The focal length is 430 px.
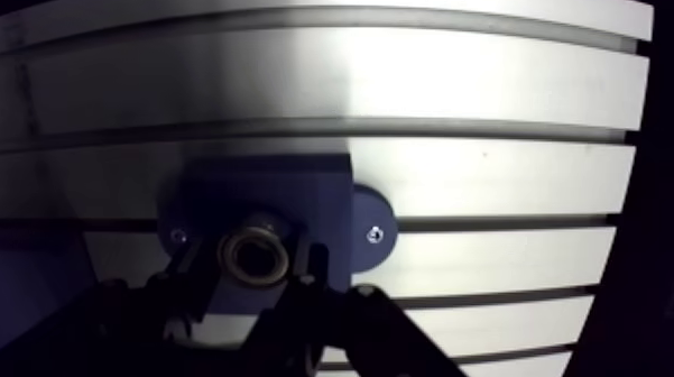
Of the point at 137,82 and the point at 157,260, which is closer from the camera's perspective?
the point at 137,82

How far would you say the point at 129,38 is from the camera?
0.580 feet

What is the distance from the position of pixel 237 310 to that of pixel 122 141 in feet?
0.333

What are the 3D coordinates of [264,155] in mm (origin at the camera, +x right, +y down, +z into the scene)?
(-33, -15, 195)

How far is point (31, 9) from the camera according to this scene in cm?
16.3

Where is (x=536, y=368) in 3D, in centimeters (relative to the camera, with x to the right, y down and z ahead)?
(14.1, 12.5, 25.9)

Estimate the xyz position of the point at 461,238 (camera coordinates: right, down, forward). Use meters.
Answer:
(0.065, 0.026, 0.216)

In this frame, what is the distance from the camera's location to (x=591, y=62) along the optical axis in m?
0.179

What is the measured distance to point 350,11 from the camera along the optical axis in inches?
7.03

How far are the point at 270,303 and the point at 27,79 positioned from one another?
0.570 feet

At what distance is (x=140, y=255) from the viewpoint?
21.9 centimetres

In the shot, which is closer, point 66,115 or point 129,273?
point 66,115

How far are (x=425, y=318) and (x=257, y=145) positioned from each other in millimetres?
135

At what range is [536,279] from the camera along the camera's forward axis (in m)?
0.228

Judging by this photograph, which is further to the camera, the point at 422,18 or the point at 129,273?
the point at 129,273

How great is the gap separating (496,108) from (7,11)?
0.256m

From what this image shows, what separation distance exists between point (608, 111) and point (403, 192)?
0.119 meters

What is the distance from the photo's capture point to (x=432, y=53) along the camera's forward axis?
0.180m

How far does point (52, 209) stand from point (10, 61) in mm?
88

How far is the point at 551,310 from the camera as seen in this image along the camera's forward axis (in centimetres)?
23.8

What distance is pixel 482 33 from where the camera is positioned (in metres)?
0.176
